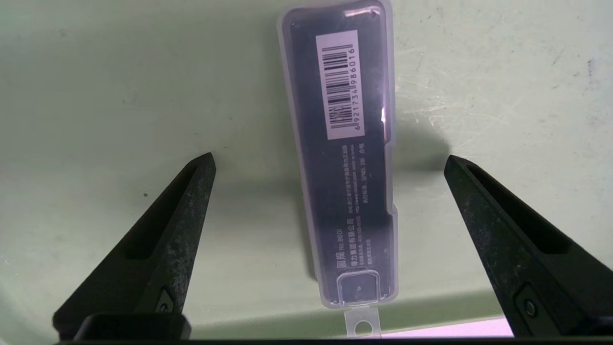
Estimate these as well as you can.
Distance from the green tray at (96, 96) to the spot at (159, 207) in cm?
Estimated: 5.6 cm.
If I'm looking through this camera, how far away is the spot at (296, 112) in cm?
10.5 cm, roughly.
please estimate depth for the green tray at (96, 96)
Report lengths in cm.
11.2 cm from the camera.
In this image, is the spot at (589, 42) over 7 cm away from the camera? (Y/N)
Y
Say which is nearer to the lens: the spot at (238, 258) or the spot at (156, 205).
The closer one is the spot at (156, 205).
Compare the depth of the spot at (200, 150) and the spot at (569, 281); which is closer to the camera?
The spot at (569, 281) is closest.
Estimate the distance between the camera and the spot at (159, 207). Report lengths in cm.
I'd say 9.0 cm.
